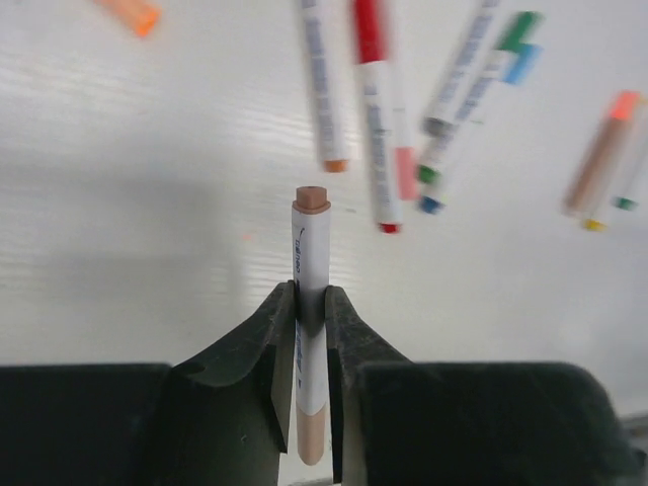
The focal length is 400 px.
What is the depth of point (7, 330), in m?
0.164
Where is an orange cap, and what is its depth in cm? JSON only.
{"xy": [140, 15], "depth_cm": 15.7}
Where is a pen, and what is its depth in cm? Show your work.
Position in the image: (372, 41)
Endpoints: (366, 117), (393, 114)
Size in the image = sqrt((393 - 366)^2 + (117 - 114)^2) = 27 px
Actual size ≈ 1.4 cm
Distance from the camera = focal length * actual size / size in the image = 400 * 1.4 / 27 = 20.7 cm
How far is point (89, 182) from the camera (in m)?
0.165
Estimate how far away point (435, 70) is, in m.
0.226
